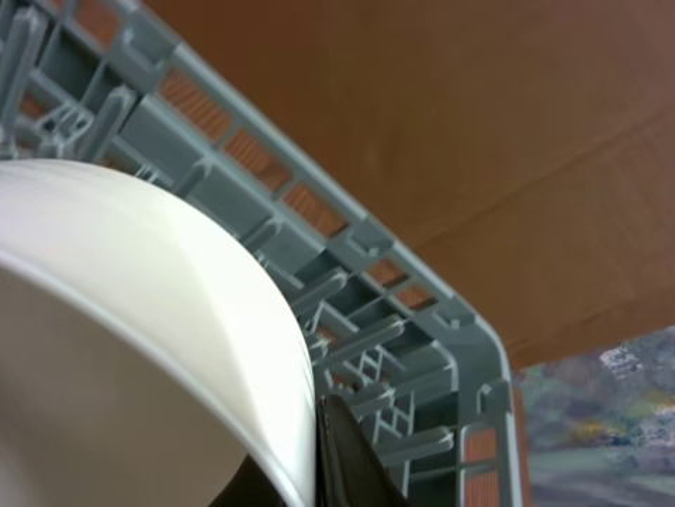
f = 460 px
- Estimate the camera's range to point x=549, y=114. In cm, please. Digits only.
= 36.8
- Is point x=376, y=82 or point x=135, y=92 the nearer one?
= point x=135, y=92
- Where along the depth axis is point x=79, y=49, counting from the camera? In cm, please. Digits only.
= 27.6
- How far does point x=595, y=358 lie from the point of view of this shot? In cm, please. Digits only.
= 51.9
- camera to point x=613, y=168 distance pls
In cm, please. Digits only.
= 38.3
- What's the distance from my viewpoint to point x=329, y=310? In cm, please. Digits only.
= 35.8
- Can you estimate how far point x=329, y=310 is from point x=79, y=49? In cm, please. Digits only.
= 24.7
